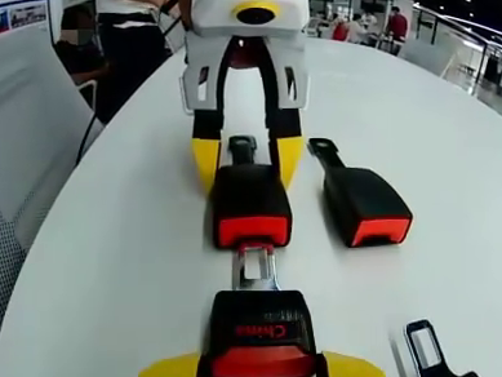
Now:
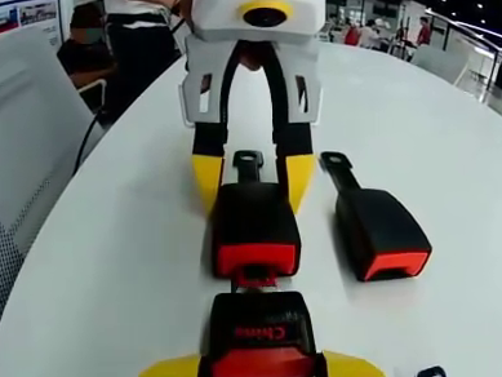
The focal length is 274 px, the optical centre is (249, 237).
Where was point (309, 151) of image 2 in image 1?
[298, 134]
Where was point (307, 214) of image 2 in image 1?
[297, 190]
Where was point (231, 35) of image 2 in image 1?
[226, 32]
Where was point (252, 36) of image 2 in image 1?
[244, 32]
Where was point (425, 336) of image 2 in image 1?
[412, 297]
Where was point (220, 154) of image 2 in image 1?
[217, 138]
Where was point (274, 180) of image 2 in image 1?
[267, 161]
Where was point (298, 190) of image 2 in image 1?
[289, 169]
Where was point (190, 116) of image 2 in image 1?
[189, 105]
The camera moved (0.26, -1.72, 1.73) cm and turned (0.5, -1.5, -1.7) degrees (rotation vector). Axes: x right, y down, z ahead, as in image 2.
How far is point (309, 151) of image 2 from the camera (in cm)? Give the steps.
Match in image 1: (298, 134)
Lens distortion: too large to triangulate
Depth by eye: about 18.3 cm
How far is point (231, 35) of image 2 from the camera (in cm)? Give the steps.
Match in image 1: (226, 32)
Lens distortion: too large to triangulate
Depth by eye: about 13.6 cm
